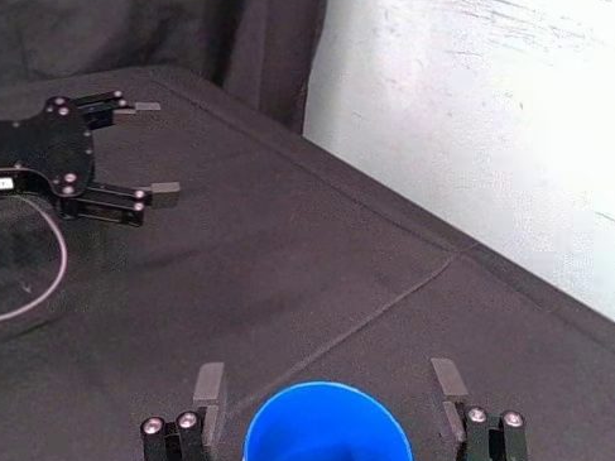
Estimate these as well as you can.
is the surface at <533, 142> more distant from the lens than the surface at <291, 326>
(yes/no) Answer: yes
How much distance separates the camera from the surface at <245, 111> (cm)? Answer: approx. 67.2 centimetres
How far is the surface at <239, 344> to the surface at <28, 30> (cm)? Answer: approx. 58.9 centimetres
Of the surface at <239, 344> and the surface at <28, 30>, which sits deeper in the scene? Answer: the surface at <28, 30>
